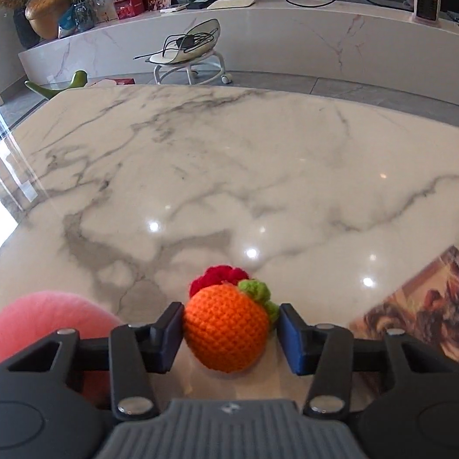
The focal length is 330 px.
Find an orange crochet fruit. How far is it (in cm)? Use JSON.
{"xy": [227, 326], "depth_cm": 11.6}
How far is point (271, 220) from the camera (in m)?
0.221
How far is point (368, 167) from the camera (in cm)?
24.3
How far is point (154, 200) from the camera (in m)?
0.251
